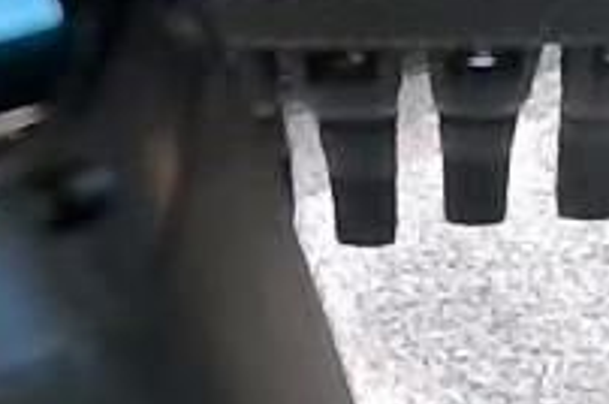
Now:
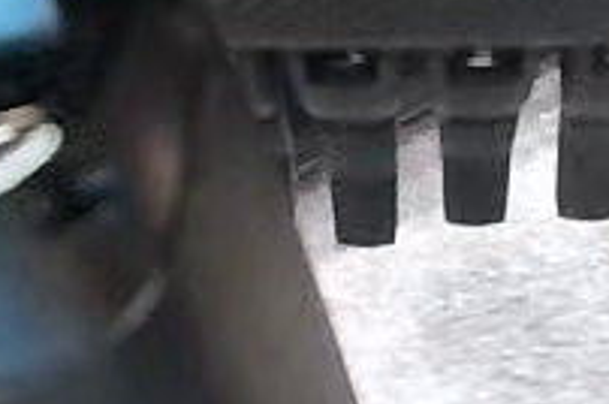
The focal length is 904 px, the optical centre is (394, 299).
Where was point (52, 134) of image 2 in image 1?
moved
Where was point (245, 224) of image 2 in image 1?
on the gripper
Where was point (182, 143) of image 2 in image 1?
on the gripper
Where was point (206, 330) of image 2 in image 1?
on the gripper
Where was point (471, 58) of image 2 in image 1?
on the gripper
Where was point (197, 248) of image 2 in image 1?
on the gripper
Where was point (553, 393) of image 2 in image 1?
out of view
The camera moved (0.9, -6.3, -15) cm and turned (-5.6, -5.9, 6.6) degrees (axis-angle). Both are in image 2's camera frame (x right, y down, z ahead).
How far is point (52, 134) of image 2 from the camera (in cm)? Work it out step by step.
Same point in image 1: it moved, so can't triangulate
Estimated depth ≈ 5.7 cm
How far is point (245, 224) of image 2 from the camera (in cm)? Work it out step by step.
Same point in image 1: it moves with the camera, so can't triangulate
Estimated depth ≈ 7.0 cm
